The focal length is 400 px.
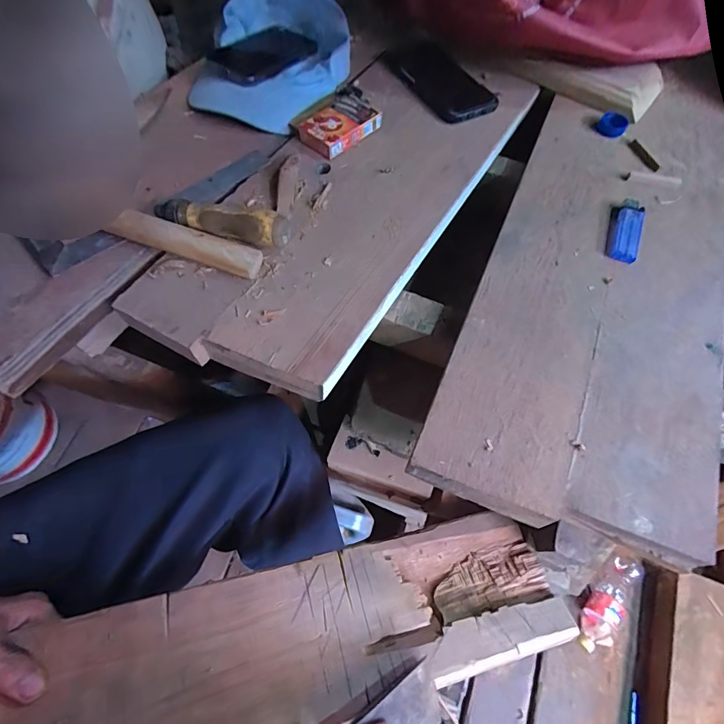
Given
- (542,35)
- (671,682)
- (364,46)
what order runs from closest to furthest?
(542,35) → (364,46) → (671,682)

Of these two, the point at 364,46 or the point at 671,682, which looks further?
the point at 671,682

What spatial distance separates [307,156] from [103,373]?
1.369 ft

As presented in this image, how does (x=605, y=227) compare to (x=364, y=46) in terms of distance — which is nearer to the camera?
(x=605, y=227)

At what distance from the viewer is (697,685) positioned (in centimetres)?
73.6

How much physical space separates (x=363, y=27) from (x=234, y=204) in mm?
368

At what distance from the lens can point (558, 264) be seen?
1.318 ft

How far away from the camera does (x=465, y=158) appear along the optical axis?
457 millimetres

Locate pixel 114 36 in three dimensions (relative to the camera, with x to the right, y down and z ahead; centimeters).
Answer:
(-23.4, -30.8, 38.2)

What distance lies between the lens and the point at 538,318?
0.373m

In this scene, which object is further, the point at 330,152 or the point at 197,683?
the point at 330,152

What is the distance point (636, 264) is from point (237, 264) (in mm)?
388

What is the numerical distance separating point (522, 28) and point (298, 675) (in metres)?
0.650

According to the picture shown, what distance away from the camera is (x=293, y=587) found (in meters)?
0.344

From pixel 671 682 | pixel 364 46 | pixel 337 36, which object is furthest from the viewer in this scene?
pixel 671 682

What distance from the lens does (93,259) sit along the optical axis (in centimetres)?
39.0

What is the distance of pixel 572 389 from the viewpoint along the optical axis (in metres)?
0.340

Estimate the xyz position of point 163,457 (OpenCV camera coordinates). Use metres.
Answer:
(-0.190, 0.091, 0.387)

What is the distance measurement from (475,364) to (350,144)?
0.298 m

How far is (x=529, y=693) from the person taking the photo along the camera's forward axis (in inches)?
31.30

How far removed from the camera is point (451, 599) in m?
0.359

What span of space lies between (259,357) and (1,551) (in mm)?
269

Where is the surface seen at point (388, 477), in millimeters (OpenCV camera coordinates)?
(29, 130, 453)
